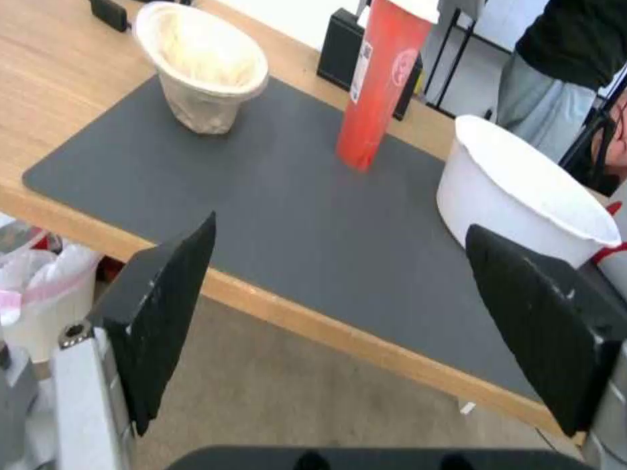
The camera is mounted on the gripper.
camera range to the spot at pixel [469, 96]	305.2 cm
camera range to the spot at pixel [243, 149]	39.7 cm
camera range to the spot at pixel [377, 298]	31.2 cm
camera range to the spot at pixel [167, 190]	30.6 cm
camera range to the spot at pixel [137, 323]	8.0 cm
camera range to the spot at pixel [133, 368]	8.0 cm
